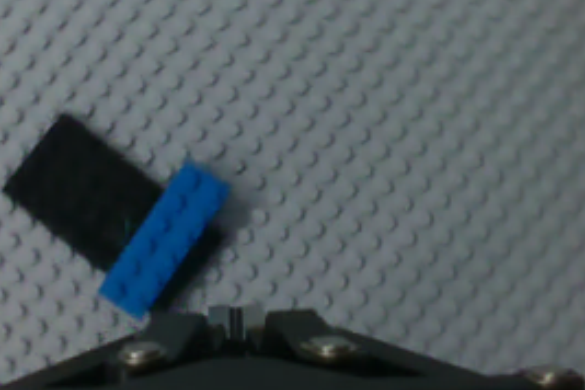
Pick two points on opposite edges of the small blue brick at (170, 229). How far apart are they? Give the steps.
Real size ~ 4.8 cm
Endpoints: (118, 306), (209, 175)
Size in pixels = sqrt((209 - 118)**2 + (306 - 175)**2) = 160 px
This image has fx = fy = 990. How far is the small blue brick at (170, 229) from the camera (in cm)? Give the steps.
Depth = focal length * real size / size in pixels = 990 * 4.8 / 160 = 29.7 cm
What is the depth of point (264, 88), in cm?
30.4
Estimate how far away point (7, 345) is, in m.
0.311
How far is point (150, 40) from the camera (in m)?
0.306
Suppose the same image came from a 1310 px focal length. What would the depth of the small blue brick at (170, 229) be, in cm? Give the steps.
Depth = focal length * real size / size in pixels = 1310 * 4.8 / 160 = 39.3 cm
